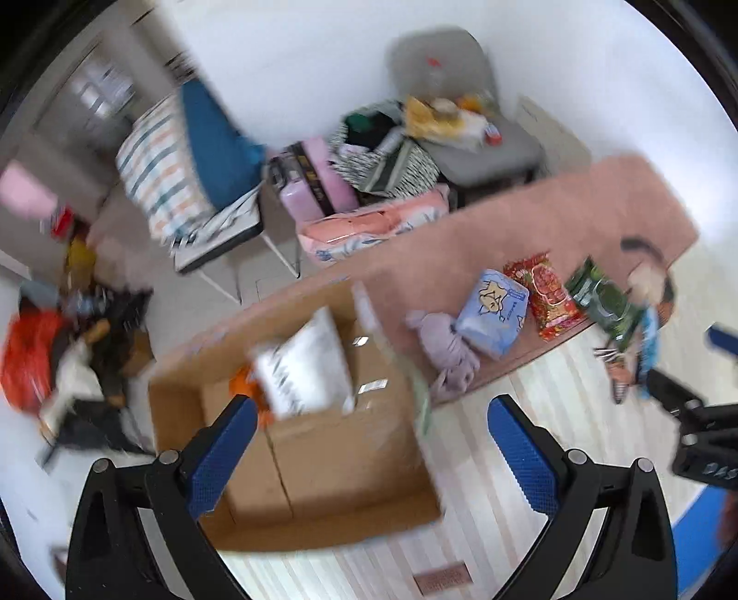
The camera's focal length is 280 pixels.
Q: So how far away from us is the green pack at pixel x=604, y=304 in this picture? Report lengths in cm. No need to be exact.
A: It's about 28 centimetres away.
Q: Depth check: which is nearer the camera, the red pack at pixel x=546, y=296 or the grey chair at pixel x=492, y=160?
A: The nearer one is the red pack.
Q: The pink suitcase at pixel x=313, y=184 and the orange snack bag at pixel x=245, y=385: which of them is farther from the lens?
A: The pink suitcase, it's more distant.
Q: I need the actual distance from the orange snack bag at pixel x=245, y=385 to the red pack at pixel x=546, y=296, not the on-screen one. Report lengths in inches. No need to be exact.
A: About 16 inches, straight-line.
